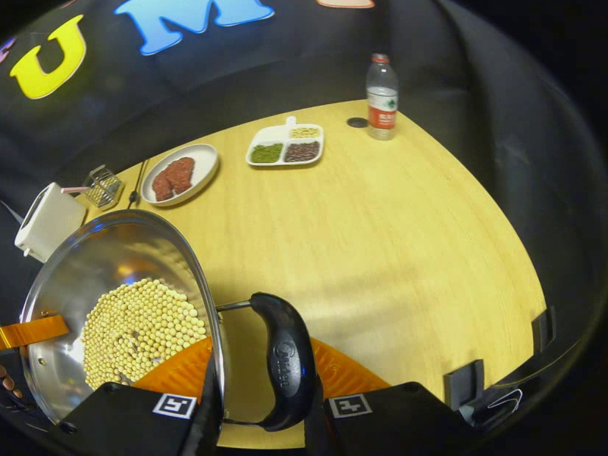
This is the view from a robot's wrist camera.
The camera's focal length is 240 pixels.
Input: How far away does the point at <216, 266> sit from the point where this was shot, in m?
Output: 0.336m.
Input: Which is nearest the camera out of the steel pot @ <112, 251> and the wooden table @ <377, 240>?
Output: The steel pot.
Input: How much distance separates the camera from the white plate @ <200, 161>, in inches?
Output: 20.1in.
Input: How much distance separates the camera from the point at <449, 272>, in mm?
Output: 280mm.
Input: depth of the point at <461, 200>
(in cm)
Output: 35.0cm.
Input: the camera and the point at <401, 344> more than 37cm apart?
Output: No.
